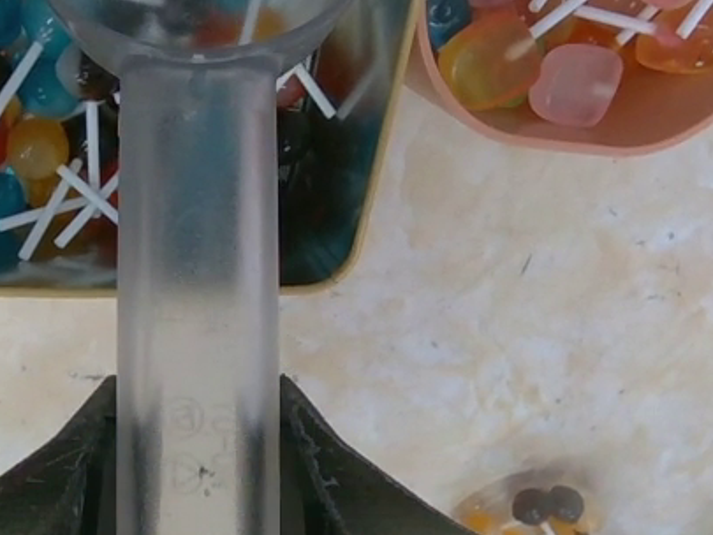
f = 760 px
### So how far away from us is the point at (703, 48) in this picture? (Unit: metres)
I'd say 0.201 metres.

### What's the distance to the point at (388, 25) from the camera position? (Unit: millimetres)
163 millimetres from the camera.

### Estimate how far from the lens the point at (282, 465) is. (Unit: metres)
0.105 metres.

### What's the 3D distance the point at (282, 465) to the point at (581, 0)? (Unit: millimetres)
Roughly 138 millimetres.

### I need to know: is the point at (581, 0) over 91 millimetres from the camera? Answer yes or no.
Yes.

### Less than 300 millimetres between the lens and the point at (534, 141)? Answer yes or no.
Yes.

